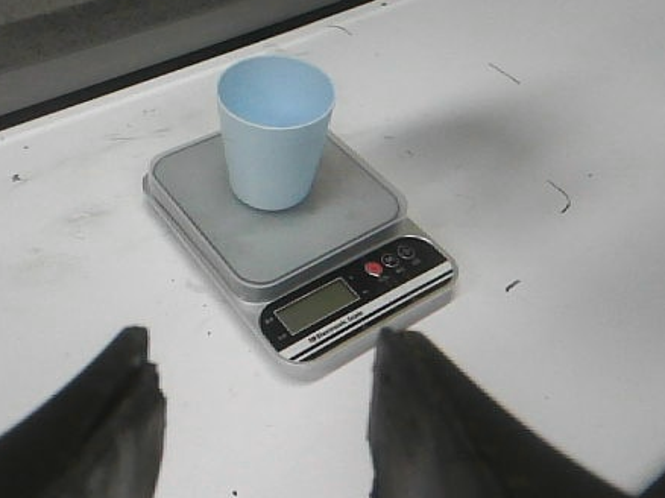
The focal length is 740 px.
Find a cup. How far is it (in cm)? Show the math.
Location: (277, 99)
Edge pixels: (272, 55), (287, 207)
Span in pixels = sqrt((287 - 272)^2 + (207 - 55)^2) = 153 px
Actual span: about 10.0 cm
Depth = focal length * actual span / span in pixels = 740 * 10.0 / 153 = 48.4 cm
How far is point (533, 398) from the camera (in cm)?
45.2
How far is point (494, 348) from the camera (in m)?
0.477
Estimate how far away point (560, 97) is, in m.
0.680
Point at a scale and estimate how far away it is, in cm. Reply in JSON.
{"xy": [337, 266], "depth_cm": 48.9}
